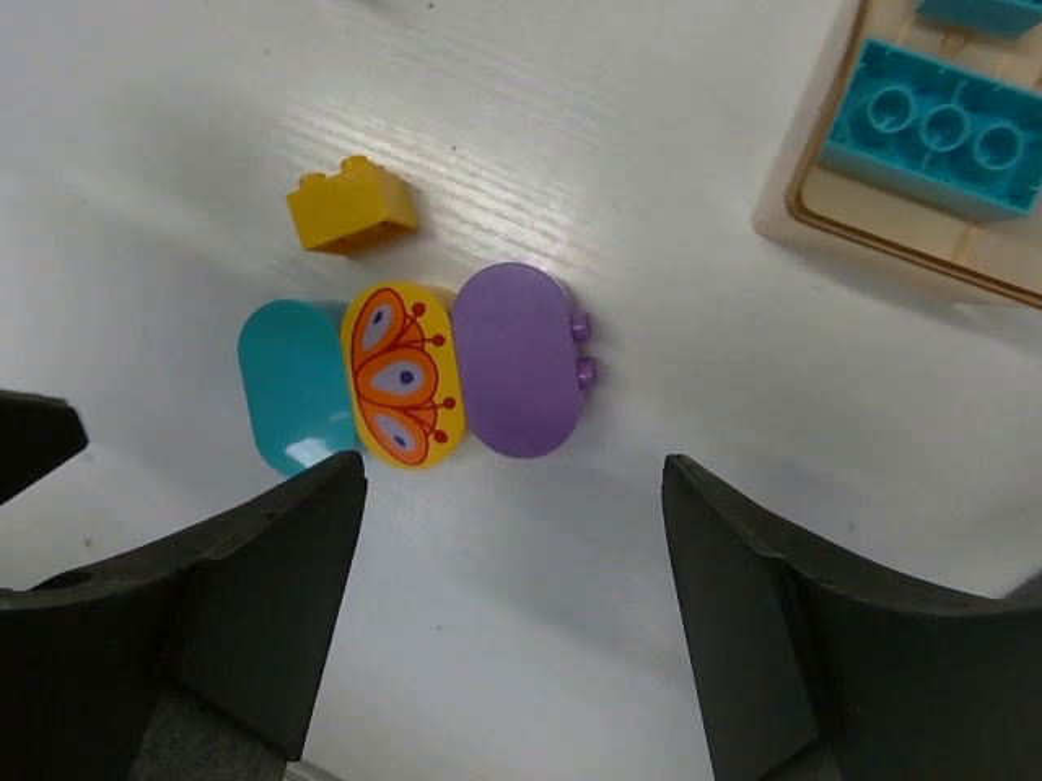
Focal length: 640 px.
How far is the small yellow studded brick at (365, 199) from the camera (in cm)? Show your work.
True size ≈ 4.1 cm
Endpoints: (295, 224), (407, 185)
Size in the image = sqrt((407 - 295)^2 + (224 - 185)^2) = 119 px
Depth = focal length * true size / size in the image = 640 * 4.1 / 119 = 22.1 cm
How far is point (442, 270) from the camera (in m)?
0.23
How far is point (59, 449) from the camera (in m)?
0.14
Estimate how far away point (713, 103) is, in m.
0.21
